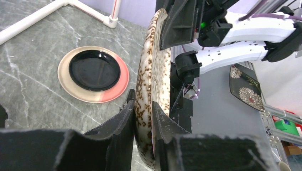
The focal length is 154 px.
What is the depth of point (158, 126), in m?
0.086
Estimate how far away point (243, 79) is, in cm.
76.9
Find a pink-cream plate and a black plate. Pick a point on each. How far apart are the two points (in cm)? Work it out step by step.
Pink-cream plate: pixel (119, 80), depth ≈ 49.7 cm
Black plate: pixel (93, 70), depth ≈ 47.8 cm
Offset across the image ≈ 8.3 cm
Depth offset = 49.7 - 47.8 = 1.9 cm
Straight-line distance = √(offset across the image² + depth offset²) = √(8.3² + 1.9²) = 8.5 cm
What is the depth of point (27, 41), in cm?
45.8
